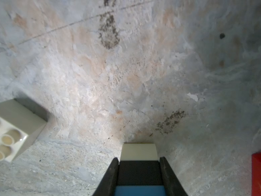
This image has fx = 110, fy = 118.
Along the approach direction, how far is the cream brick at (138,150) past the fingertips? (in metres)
0.007 m.
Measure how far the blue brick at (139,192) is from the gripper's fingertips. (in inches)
1.1 in.
